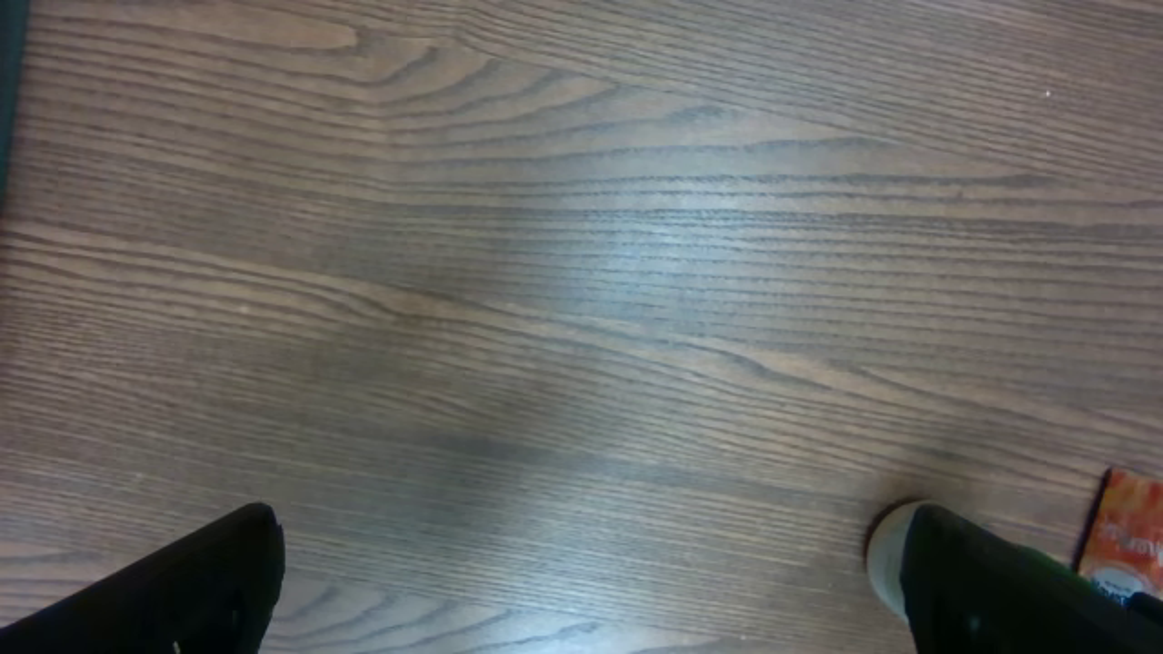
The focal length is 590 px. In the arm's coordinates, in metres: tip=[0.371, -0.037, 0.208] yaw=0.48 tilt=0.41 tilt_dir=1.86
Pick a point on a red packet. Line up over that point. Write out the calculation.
Red packet: at (1120, 564)
Spot straight below the gripper: (547, 369)
Error right in the picture ≈ 0.307 m
Error up in the picture ≈ -0.102 m
Picture right, in the arm's axes = (cos(yaw), sin(yaw)) = (cos(0.48), sin(0.48)) = (0.887, 0.462)
Picture up, in the arm's axes = (-sin(yaw), cos(yaw)) = (-0.462, 0.887)
Move = error right × picture right + error up × picture up = 0.307 × (0.887, 0.462) + (-0.102) × (-0.462, 0.887) = (0.319, 0.051) m
Goal = tip + move = (0.371, -0.037) + (0.319, 0.051) = (0.690, 0.014) m
Distance to move = √(0.319² + 0.051²) = 0.323 m
Already lined up (within 0.02 m)? 0.323 ≥ 0.02, so no
